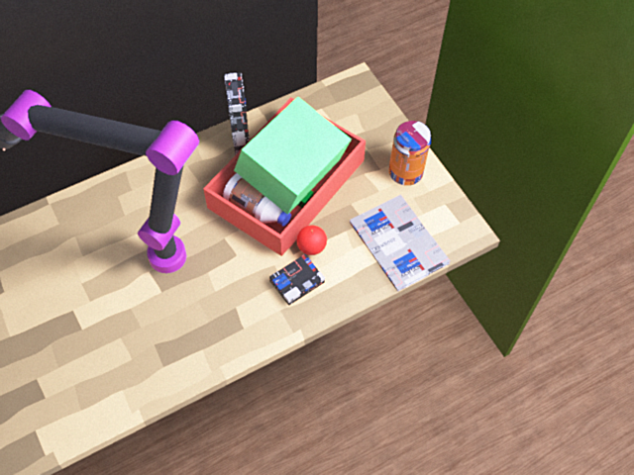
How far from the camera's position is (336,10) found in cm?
335.2

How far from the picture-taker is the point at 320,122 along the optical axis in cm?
173.2

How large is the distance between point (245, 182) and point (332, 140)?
0.20 meters

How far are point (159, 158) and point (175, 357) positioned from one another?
475mm

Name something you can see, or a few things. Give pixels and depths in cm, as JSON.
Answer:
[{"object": "box", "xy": [237, 111], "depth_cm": 172.0}, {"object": "bottle", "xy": [254, 202], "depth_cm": 172.3}]

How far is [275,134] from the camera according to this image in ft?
5.54

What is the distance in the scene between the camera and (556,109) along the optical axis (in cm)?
179.4

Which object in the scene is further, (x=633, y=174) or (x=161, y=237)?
(x=633, y=174)

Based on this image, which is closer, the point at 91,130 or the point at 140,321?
the point at 91,130

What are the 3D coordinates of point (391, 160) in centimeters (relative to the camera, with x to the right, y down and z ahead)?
(15.9, -16.4, 178.5)

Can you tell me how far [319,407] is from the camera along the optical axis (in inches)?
99.91

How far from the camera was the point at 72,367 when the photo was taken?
5.280 ft

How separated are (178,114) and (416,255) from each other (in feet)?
2.71

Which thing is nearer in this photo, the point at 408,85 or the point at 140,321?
the point at 140,321

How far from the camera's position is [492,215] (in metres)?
2.27

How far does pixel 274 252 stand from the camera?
5.705 feet

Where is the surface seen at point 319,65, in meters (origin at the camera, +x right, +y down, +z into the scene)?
(0.009, -0.658, 3.208)

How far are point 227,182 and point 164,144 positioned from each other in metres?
0.50
